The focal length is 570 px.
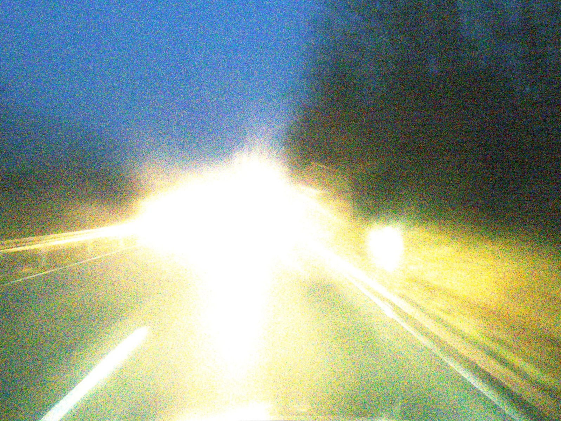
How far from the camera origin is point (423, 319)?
317 inches

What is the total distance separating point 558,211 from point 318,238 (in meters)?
14.8

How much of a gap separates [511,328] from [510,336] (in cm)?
29

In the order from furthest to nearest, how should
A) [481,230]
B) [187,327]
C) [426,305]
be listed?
[481,230] > [426,305] > [187,327]

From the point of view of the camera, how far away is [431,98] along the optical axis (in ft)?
71.1

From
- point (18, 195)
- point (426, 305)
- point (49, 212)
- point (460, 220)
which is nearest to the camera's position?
point (426, 305)

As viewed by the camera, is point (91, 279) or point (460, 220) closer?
point (91, 279)

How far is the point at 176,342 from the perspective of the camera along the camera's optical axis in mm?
6536

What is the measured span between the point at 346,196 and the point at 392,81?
16.6 m

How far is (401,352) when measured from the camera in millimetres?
6203

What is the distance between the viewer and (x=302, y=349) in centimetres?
651

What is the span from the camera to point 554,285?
760 centimetres

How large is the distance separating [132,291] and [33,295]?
1647mm

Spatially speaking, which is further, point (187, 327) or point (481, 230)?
point (481, 230)

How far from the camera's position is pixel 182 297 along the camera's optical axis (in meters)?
9.56

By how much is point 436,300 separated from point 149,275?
6.85m

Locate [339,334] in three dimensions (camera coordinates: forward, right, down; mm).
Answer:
(7085, 744, 1474)

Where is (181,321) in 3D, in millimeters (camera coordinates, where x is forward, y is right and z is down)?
(7592, -1323, 1412)

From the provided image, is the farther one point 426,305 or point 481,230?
point 481,230

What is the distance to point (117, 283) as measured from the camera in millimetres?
11026

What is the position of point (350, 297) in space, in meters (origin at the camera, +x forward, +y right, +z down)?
(9.75, 1.21, 1.42)

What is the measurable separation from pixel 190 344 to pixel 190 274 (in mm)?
6755

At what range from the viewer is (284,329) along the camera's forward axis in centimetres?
722
